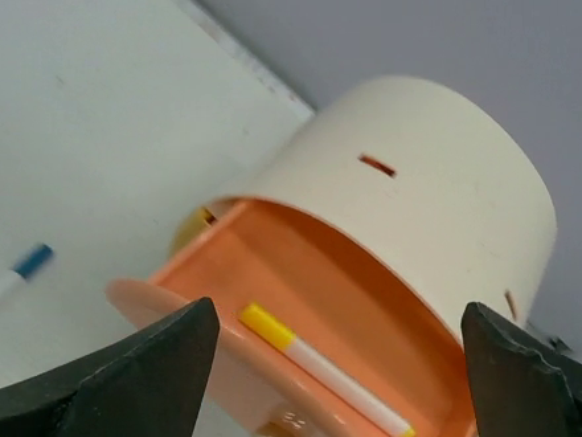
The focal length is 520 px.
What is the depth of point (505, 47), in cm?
47.8
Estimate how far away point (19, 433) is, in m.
0.06
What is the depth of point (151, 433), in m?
0.10
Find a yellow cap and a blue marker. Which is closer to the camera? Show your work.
Yellow cap: pixel (255, 315), depth ≈ 28.4 cm
Blue marker: pixel (20, 274), depth ≈ 39.0 cm
Comparison: 28.4 < 39.0
Closer: yellow cap
